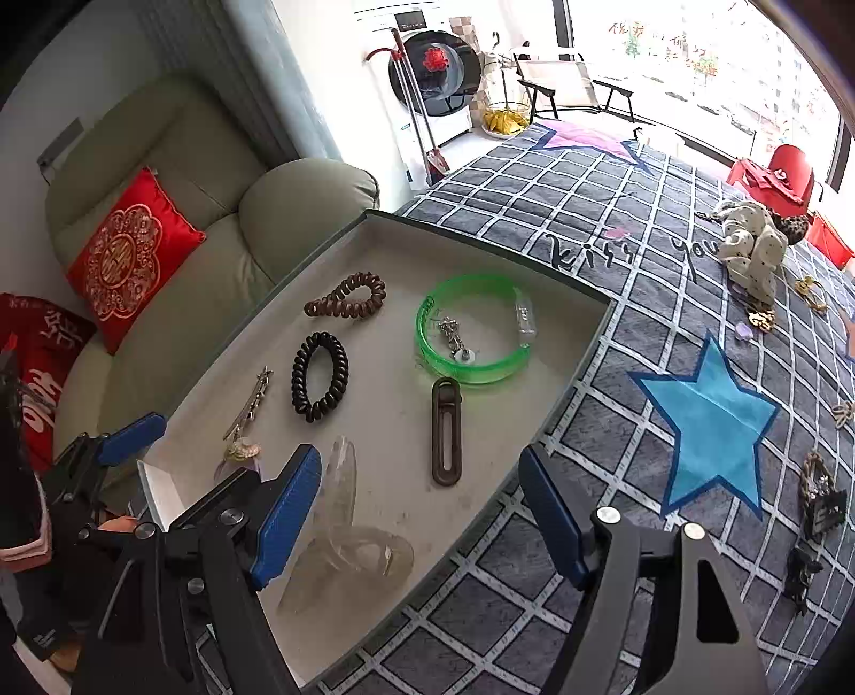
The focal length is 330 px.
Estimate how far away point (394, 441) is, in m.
0.18
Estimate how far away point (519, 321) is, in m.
0.19
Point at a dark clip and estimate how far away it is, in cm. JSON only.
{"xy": [447, 389], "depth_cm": 18.6}
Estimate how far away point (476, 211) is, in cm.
27.9
